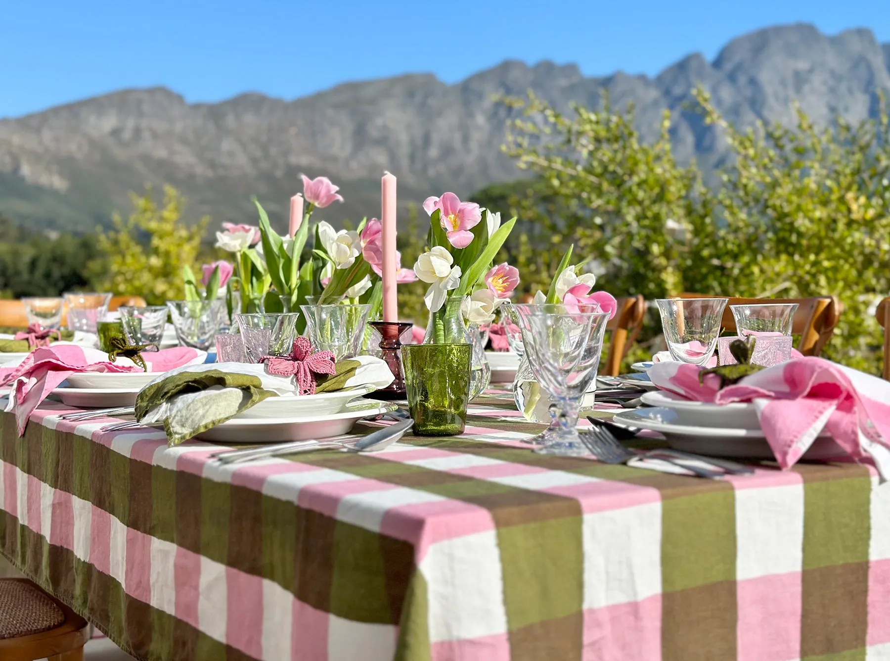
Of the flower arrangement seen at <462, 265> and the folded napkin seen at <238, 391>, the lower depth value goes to the folded napkin.
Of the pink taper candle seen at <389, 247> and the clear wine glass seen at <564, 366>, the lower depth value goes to the clear wine glass.
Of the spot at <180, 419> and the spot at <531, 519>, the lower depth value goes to the spot at <531, 519>.
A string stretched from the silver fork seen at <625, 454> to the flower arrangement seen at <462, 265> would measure 50 centimeters.
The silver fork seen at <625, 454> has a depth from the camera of 142 centimeters.
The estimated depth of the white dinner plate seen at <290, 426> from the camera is 155 centimeters.
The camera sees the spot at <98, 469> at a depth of 162 centimeters.
